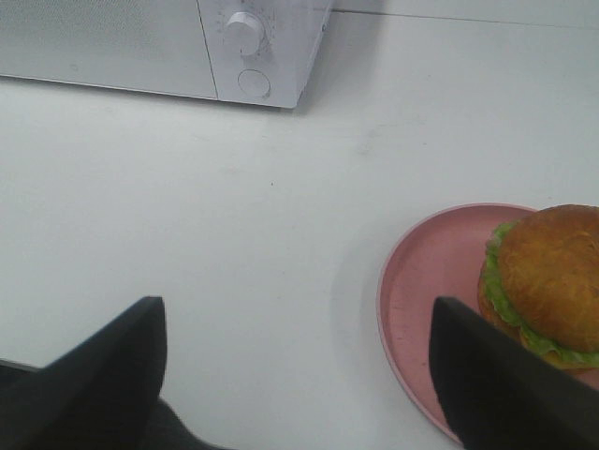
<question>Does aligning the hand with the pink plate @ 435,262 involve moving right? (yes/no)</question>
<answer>Yes.</answer>
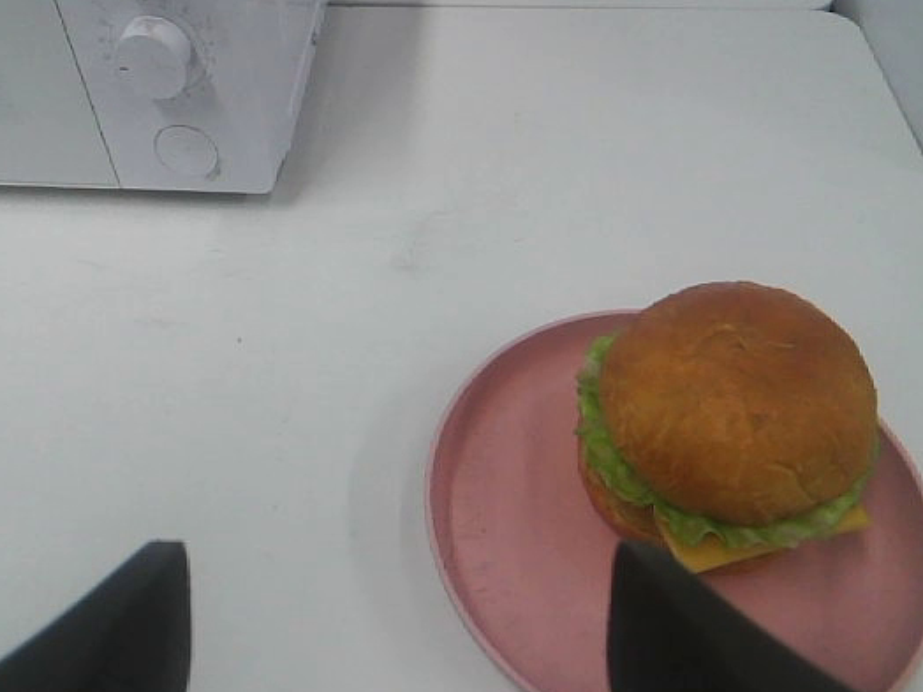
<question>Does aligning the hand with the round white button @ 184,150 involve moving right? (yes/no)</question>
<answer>No.</answer>
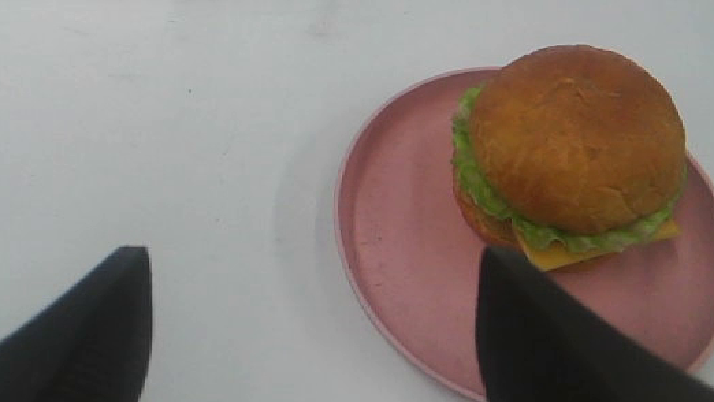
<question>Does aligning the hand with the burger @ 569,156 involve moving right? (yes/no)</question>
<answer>Yes.</answer>
